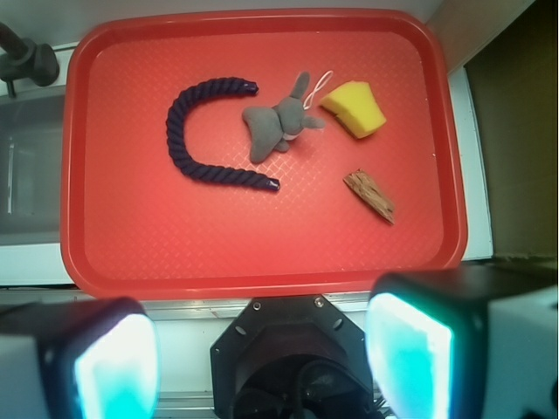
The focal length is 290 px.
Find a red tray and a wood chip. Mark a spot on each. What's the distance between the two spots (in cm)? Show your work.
Red tray: pixel (174, 253), depth: about 28.6 cm
Wood chip: pixel (370, 195), depth: about 27.5 cm
Difference in the image plane: about 20.0 cm
Depth difference = 28.6 - 27.5 = 1.1 cm
Straight-line distance = sqrt(difference in the image plane^2 + depth difference^2) = sqrt(20.0^2 + 1.1^2) = 20.0 cm
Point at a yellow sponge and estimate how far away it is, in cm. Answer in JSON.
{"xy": [355, 108], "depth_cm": 27.1}
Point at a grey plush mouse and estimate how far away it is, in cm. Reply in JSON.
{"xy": [274, 126], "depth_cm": 26.4}
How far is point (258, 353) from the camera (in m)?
0.227
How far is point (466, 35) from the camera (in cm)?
25.7
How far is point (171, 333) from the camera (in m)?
0.284
